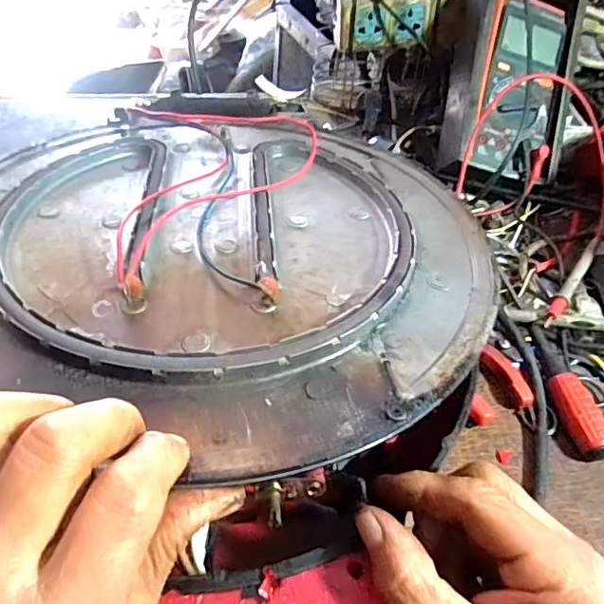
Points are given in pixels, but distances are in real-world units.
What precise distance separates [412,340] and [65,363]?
0.16 metres

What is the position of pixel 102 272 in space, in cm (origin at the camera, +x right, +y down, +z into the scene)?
(-10.9, -1.6, 28.8)

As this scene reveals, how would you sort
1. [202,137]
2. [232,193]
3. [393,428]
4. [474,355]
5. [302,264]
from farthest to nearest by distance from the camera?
1. [202,137]
2. [232,193]
3. [302,264]
4. [474,355]
5. [393,428]

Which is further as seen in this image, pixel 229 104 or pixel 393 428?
pixel 229 104

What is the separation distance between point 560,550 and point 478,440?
0.535 ft

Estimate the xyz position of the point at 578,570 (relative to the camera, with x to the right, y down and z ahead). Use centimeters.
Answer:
(10.0, 9.7, 20.3)

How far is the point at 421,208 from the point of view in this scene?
0.36 metres

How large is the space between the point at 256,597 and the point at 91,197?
0.26m

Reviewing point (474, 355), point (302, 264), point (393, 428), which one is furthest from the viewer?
point (302, 264)

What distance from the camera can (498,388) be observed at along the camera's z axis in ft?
1.30

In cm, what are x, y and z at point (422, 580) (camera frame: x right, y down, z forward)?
(4.6, 10.8, 21.4)

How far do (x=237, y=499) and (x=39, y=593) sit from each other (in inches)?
2.83

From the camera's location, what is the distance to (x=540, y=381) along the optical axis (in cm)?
38.3

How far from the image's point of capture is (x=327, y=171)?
389mm

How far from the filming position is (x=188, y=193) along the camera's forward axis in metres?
0.35

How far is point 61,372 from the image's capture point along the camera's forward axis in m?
0.23

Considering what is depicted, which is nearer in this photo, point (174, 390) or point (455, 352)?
point (174, 390)

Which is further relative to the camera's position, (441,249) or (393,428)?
(441,249)

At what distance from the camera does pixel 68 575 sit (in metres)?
0.15

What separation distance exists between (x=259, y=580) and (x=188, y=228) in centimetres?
19.6

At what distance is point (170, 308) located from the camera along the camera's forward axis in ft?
0.89

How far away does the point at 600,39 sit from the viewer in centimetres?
65.8

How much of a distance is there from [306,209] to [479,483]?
0.644 ft
